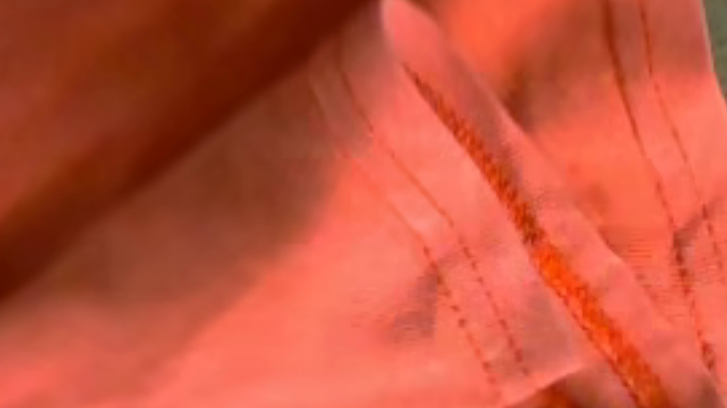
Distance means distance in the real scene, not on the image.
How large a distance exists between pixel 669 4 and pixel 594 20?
0.012 metres

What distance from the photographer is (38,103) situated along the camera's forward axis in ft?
0.559

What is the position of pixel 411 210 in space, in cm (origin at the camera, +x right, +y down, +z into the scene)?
(0.9, 0.1, 14.9)

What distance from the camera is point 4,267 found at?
0.593 ft

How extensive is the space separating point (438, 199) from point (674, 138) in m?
0.041

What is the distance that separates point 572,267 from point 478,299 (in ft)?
0.056

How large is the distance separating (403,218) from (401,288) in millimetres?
13

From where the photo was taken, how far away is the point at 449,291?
15.1 cm

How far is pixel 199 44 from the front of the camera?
15.8cm

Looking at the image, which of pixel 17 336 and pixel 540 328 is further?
pixel 17 336

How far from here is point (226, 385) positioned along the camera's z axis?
167mm

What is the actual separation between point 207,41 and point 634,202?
0.080m

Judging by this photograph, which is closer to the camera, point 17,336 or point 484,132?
point 484,132

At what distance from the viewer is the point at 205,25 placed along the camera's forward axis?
0.516 feet

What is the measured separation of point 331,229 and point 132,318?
0.046m

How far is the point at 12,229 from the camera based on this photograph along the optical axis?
17.8 centimetres

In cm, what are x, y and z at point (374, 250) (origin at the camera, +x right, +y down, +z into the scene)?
(0.2, 0.8, 15.2)

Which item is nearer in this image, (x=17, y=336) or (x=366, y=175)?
(x=366, y=175)

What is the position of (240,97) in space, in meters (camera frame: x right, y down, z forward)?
(-0.022, -0.019, 0.157)

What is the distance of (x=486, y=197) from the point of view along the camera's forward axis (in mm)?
146

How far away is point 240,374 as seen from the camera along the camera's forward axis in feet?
0.544
